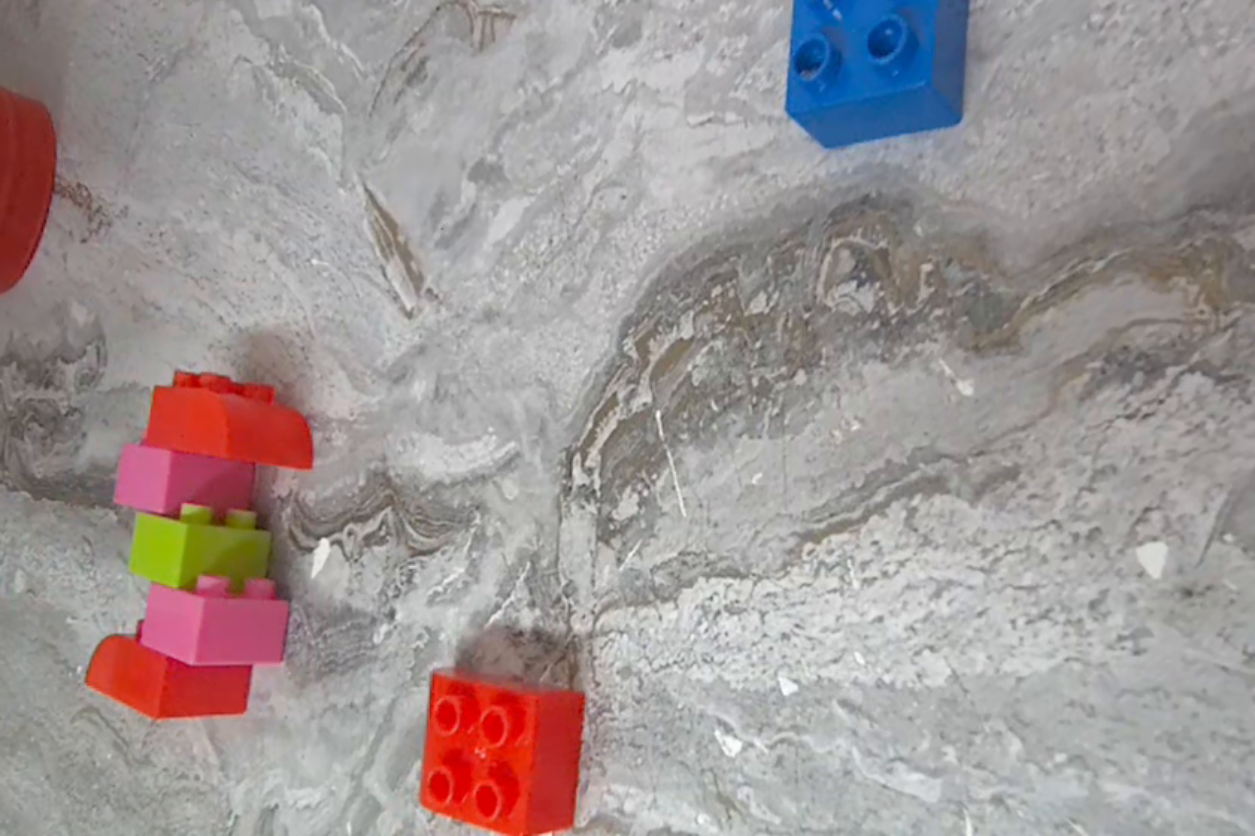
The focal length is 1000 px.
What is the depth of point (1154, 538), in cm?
18.3
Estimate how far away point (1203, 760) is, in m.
0.175
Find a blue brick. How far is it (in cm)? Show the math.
Position in the image: (873, 24)
Edges: (793, 29), (964, 40)
Apparent span = sqrt((964 - 793)**2 + (40 - 29)**2) = 171 px
Real span ~ 3.6 cm
Depth = focal length * real span / apparent span = 1000 * 3.6 / 171 = 21.1 cm
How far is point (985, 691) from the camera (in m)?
0.198
